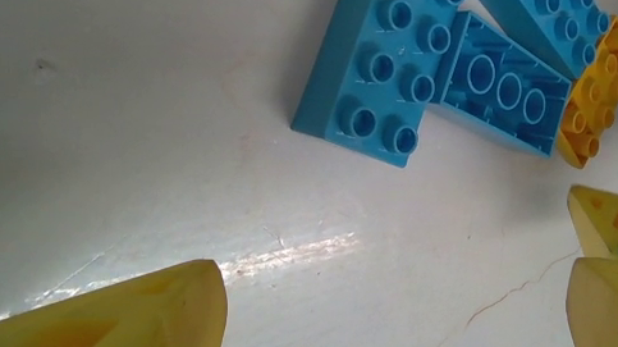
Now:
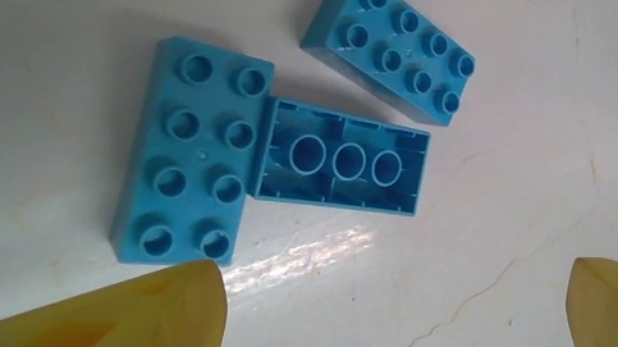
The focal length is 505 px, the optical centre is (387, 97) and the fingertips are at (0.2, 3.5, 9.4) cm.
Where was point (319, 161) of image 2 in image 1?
[488, 84]
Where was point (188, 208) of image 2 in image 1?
[385, 99]
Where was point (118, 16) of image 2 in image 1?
out of view
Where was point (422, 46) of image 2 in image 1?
out of view
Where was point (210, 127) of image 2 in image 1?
[413, 26]
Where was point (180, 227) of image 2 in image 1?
[376, 115]
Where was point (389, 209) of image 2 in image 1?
[533, 146]
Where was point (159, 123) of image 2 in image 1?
[375, 10]
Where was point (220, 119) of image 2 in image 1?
[422, 21]
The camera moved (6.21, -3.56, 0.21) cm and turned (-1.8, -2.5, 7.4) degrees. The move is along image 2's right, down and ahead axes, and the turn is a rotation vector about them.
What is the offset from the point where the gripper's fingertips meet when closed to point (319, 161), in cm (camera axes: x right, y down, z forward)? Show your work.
Same point in image 1: (488, 84)
Lens distortion: small
Without the rotation = (488, 84) rotated by (1.8, 2.5, -7.4) degrees = (508, 53)
Parallax in x = 508 - 319 = 189 px
Pixels from centre = 508 - 387 = 121 px
Depth = (focal length * move right - pixels from centre * move ahead) / parallax = (505 * 6.21 - 121 * 0.21) / 189 = (3136.05 - 25.41) / 189 = 3110.64 / 189 = 16.5 cm
Right of the camera = (x - centre x) * depth / focal length = (319 - 387) * 16.5 / 505 = -2.2 cm
Down from the camera = (y - centre y) * depth / focal length = (161 - 97) * 16.5 / 505 = 2.1 cm
From the fingertips = (right, down, depth) - fingertips = (-2.2, 2.1, 16.5) - (0.2, 3.5, 9.4) = (-2.4, -1.4, 7.1) cm
If I closed now, would that point be between the fingertips? no
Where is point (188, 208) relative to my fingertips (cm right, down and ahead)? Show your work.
Same point in image 1: (385, 99)
Lens distortion: small
Without the rotation = (385, 99) rotated by (1.8, 2.5, -7.4) degrees = (406, 82)
Parallax in x = 406 - 188 = 218 px
Pixels from centre = 406 - 387 = 19 px
Depth = (focal length * move right - pixels from centre * move ahead) / parallax = (505 * 6.21 - 19 * 0.21) / 218 = (3136.05 - 3.99) / 218 = 3132.06 / 218 = 14.4 cm
Right of the camera = (x - centre x) * depth / focal length = (188 - 387) * 14.4 / 505 = -5.7 cm
Down from the camera = (y - centre y) * depth / focal length = (208 - 97) * 14.4 / 505 = 3.2 cm
From the fingertips = (right, down, depth) - fingertips = (-5.7, 3.2, 14.4) - (0.2, 3.5, 9.4) = (-5.9, -0.3, 5.0) cm
If I closed now, would that point be between the fingertips? no
